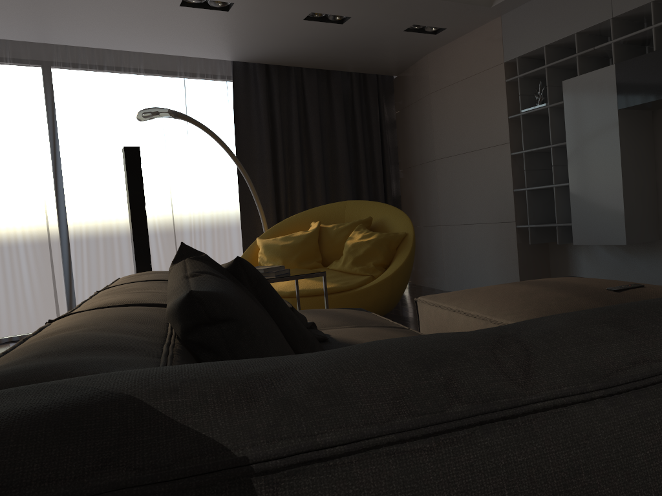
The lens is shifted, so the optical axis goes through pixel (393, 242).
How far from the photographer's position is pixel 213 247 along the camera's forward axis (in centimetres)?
598

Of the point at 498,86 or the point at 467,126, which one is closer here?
the point at 498,86

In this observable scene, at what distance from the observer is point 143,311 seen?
3.76 ft

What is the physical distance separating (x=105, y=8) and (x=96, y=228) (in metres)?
2.10

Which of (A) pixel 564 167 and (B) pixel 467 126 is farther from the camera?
(B) pixel 467 126

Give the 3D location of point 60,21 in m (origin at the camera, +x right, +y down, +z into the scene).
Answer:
(-2.52, -1.67, 4.30)

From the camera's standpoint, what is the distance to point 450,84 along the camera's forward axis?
223 inches

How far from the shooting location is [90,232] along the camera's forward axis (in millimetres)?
5351

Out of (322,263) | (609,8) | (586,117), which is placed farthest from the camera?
(322,263)

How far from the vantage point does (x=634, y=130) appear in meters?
4.11

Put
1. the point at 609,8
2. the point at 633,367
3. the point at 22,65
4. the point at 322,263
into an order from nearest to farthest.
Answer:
the point at 633,367 → the point at 609,8 → the point at 322,263 → the point at 22,65

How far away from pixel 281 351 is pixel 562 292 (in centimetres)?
178

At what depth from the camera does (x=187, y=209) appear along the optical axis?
5822 mm

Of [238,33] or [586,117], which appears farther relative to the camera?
[238,33]

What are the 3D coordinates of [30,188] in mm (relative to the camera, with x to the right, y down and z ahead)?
(-3221, -475, 5049)

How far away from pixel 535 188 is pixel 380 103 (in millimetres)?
2693

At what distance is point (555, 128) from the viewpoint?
4596mm

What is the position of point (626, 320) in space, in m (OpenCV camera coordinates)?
(0.25, 0.08, 0.62)

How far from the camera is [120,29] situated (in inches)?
179

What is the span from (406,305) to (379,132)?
2.41 meters

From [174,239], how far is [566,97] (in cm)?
397

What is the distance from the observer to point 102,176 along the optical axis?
5.41m

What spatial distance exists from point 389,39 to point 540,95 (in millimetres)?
1573
